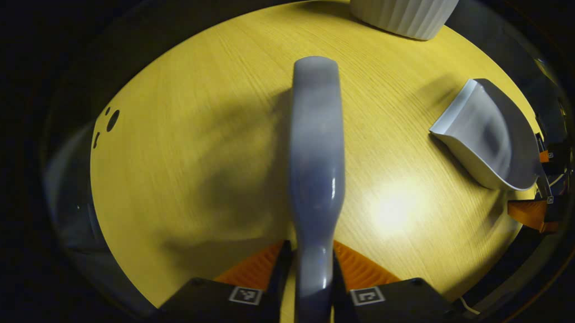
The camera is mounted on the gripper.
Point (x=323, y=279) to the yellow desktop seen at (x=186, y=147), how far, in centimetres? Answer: around 17.4 cm
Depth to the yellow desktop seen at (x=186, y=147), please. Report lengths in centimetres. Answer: around 16.1 cm
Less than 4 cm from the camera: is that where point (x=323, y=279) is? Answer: no
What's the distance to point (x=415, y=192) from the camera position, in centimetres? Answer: around 13.2 cm
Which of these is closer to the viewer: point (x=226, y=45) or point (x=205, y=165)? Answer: point (x=205, y=165)
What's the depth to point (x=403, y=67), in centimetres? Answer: around 16.1 cm
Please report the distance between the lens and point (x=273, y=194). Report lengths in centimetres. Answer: around 14.4 cm
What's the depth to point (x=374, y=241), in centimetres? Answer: around 12.8 cm
